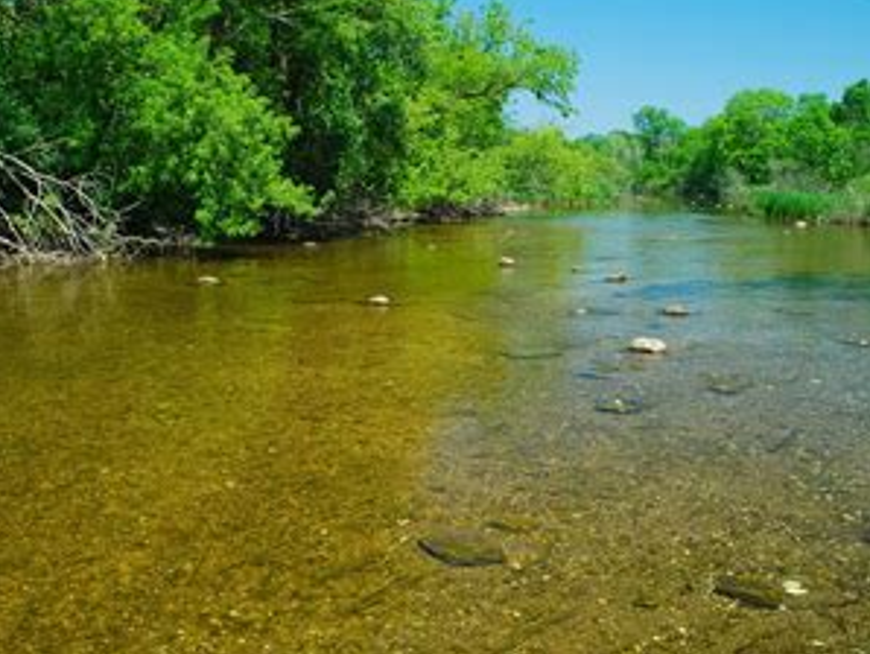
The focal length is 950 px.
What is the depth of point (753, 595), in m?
5.08
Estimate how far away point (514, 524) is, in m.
6.06
